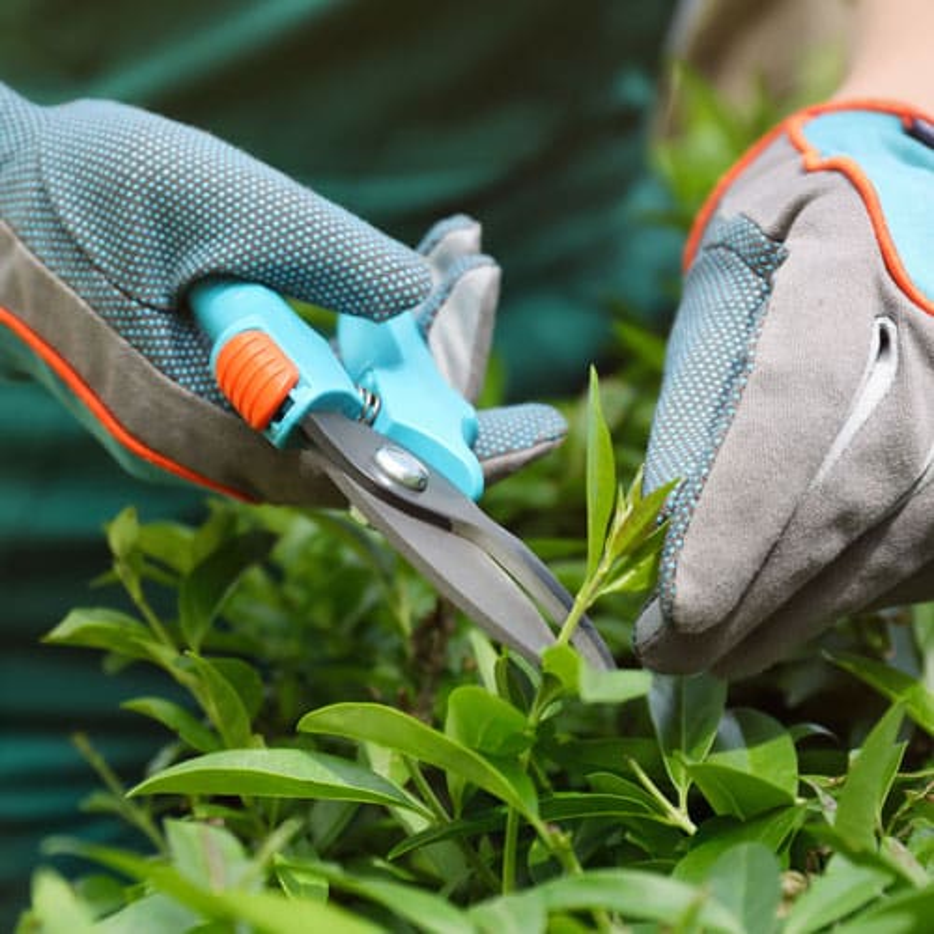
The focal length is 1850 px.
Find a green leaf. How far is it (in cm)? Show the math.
Pixel: (279, 776)
Edges: (141, 783), (421, 809)
Size in the image = √((421 - 141)² + (809 - 783)²) = 281 px
Actual size ≈ 6.2 cm
Depth = focal length · actual size / size in the image = 1850 · 6.2 / 281 = 40.8 cm
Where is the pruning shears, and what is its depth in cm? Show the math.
Pixel: (385, 449)
Edges: (221, 281), (598, 665)
Size in the image = √((598 - 221)² + (665 - 281)²) = 538 px
Actual size ≈ 12.8 cm
Depth = focal length · actual size / size in the image = 1850 · 12.8 / 538 = 44.0 cm
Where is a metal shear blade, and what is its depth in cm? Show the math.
Pixel: (452, 542)
Edges: (307, 419), (613, 665)
Size in the image = √((613 - 307)² + (665 - 419)²) = 393 px
Actual size ≈ 9.2 cm
Depth = focal length · actual size / size in the image = 1850 · 9.2 / 393 = 43.3 cm
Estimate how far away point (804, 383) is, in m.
0.435
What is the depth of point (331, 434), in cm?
43.9
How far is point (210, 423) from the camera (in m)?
0.466
